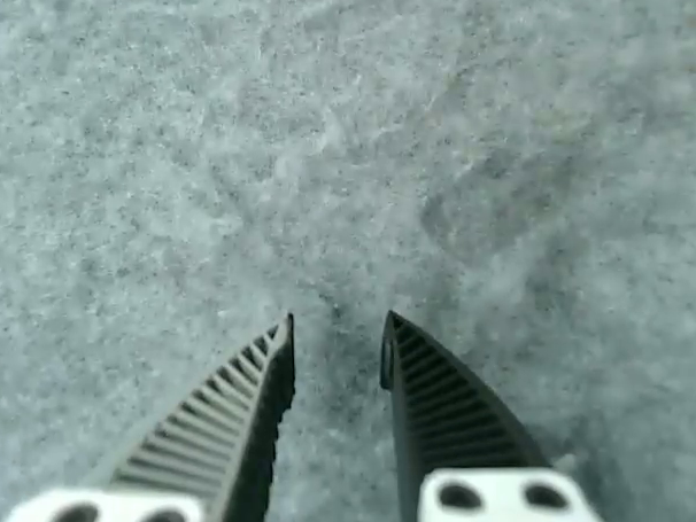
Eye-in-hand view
Query: the spot at (239, 285) vs the spot at (221, 496), which is further away
Answer in a sentence.
Result: Between the spot at (239, 285) and the spot at (221, 496), the object deeper in the scene is the spot at (239, 285).
Query: the spot at (342, 286) vs the spot at (414, 350), which is further away
Answer in a sentence.
Result: Between the spot at (342, 286) and the spot at (414, 350), the object deeper in the scene is the spot at (342, 286).
Query: the spot at (332, 102) vs the spot at (509, 348), which is further away
Answer in a sentence.
Result: Between the spot at (332, 102) and the spot at (509, 348), the object deeper in the scene is the spot at (332, 102).
Query: Work out how far the spot at (643, 141) is from the camera's viewpoint. Answer in a sentence.
Result: In camera coordinates, the spot at (643, 141) has a depth of 15.8 centimetres.
Query: From the spot at (643, 141), how far is the spot at (239, 285)? Answer in a sentence.
Result: The distance separating the spot at (643, 141) and the spot at (239, 285) is roughly 13.0 centimetres.
